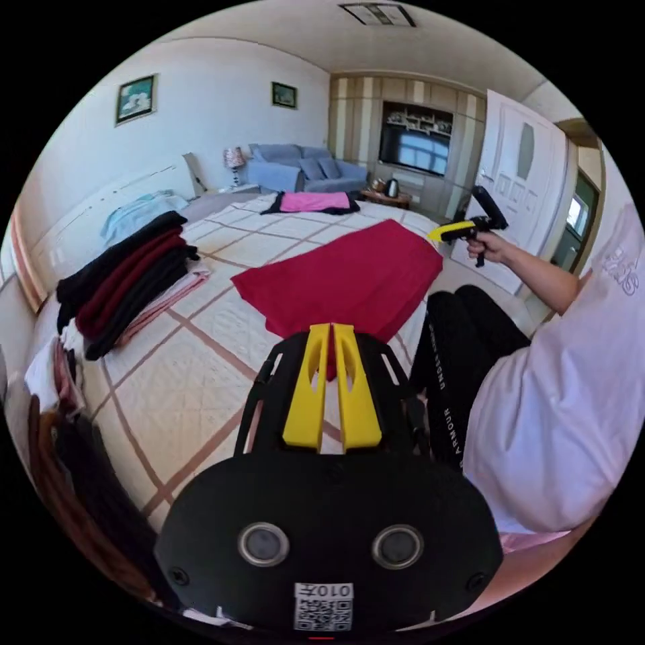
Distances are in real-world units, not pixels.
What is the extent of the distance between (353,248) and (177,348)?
0.444m

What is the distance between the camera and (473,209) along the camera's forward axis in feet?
4.566

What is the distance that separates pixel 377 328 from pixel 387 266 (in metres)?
0.197

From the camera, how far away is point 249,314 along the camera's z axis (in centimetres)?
30.2

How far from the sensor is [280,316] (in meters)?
0.295

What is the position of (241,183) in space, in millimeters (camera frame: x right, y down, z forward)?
(-1084, -1892, 1857)

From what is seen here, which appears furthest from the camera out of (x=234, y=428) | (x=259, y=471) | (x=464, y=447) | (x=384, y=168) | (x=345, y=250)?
(x=384, y=168)

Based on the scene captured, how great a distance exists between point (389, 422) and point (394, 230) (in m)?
0.646

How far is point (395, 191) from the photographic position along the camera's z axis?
1.910 metres

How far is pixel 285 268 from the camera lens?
37.9 cm

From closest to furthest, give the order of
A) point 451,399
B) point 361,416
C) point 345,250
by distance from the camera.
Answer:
point 361,416 → point 451,399 → point 345,250

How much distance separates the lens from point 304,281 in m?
0.354

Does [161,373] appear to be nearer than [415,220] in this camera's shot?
Yes

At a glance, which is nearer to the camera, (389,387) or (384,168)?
(389,387)

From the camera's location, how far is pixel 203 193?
1.483 m

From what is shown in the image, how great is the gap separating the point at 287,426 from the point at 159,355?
0.311 metres

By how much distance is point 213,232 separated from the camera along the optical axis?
599 mm

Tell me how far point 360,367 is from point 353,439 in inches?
1.48

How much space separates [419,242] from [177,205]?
179.8 cm

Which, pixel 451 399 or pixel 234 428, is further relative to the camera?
pixel 451 399

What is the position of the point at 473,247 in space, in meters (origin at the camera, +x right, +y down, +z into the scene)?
(0.400, -0.221, 0.385)

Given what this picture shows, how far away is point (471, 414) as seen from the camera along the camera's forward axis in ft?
0.801

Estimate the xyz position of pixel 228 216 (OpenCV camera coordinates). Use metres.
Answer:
(-0.465, -0.539, 0.737)
